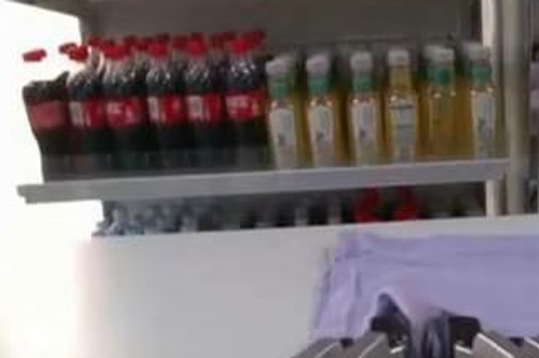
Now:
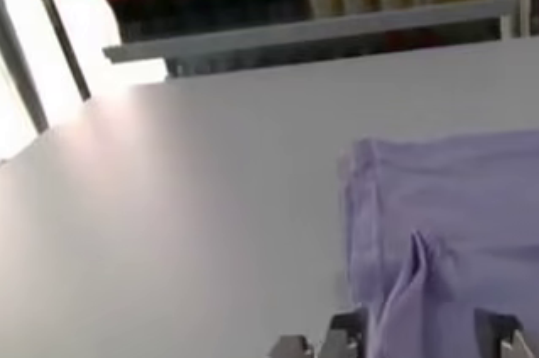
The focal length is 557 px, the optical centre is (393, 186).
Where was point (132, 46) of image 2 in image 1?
[56, 185]
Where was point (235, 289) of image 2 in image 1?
out of view
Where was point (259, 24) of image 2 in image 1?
[210, 170]
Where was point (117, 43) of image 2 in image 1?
[37, 180]
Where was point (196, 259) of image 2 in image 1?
out of view
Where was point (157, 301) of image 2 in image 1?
out of view
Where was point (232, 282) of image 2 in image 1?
out of view
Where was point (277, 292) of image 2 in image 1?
out of view
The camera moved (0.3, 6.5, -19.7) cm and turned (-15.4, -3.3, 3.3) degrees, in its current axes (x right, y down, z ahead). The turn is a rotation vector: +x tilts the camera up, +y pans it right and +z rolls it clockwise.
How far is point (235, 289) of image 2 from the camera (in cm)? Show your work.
In image 1: out of view, so can't triangulate
Depth by eye: about 34.1 cm
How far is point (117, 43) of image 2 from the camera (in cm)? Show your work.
In image 1: (37, 180)
Lens distortion: small
With the camera's turn undone = (37, 180) rotated by (15.4, 3.3, -3.3) degrees = (65, 49)
Shift in x = 65 - 117 = -52 px
Pixels from centre = 65 - 393 = -328 px
Depth = (focal length * move right - pixels from centre * move ahead) / shift = (557 * 0.3 - (-328) * (-19.7)) / (-52) = (167.1 - 6461.6) / (-52) = -6294.5 / (-52) = 121.0 cm
